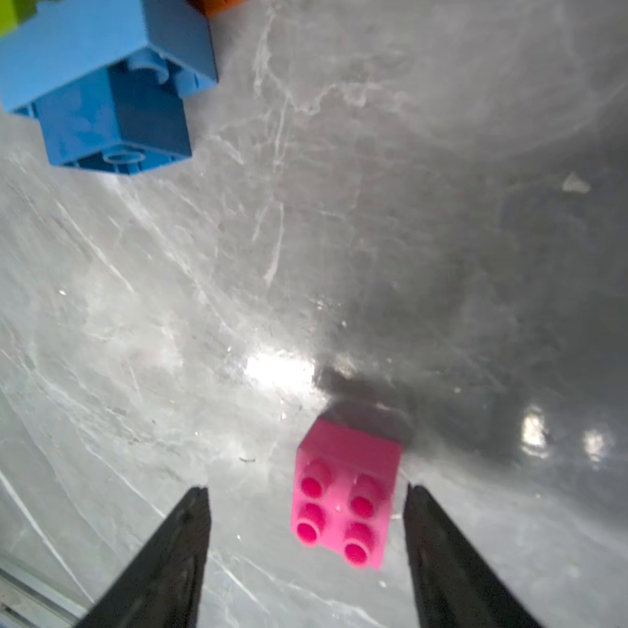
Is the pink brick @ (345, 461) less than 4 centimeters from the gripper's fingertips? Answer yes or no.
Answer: Yes
